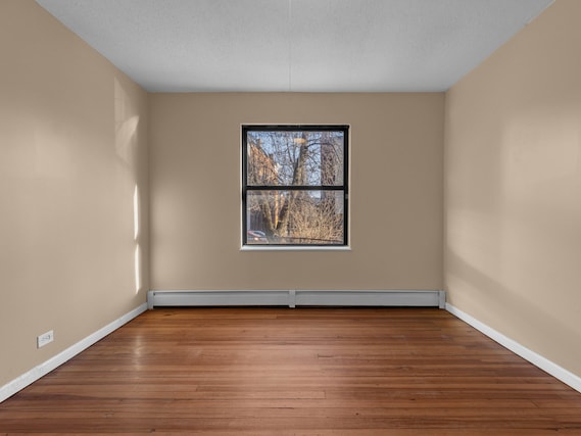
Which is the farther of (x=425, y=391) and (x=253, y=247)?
(x=253, y=247)

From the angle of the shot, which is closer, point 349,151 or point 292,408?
point 292,408

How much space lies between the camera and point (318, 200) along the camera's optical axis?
432 cm

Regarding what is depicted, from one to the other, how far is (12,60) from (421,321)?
3988 millimetres

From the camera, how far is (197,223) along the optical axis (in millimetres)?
4168

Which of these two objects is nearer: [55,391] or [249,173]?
[55,391]

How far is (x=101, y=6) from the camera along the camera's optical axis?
247 cm

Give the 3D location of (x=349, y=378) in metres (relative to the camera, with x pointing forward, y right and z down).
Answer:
(2.37, 0.41, 1.10)

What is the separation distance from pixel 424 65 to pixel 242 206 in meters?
2.49

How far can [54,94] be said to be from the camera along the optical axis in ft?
8.47

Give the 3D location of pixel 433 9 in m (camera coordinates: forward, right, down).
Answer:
(2.48, 1.02, -1.49)

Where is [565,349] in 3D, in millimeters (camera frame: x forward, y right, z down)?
(2307, 1837, 881)

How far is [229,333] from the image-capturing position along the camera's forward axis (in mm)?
3288

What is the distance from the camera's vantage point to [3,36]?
2134 mm

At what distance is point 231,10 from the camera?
250 centimetres

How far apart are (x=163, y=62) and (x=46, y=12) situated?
1.00 m

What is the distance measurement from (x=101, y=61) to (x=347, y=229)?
3090 mm

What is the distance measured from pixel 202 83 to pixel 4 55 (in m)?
1.96

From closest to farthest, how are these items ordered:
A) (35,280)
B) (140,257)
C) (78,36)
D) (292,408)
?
1. (292,408)
2. (35,280)
3. (78,36)
4. (140,257)

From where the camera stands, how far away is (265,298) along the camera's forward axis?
13.7 feet

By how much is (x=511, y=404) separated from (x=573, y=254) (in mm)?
1039

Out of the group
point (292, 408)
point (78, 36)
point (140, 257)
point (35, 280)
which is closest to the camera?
point (292, 408)

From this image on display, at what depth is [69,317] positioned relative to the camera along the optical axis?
2735 mm
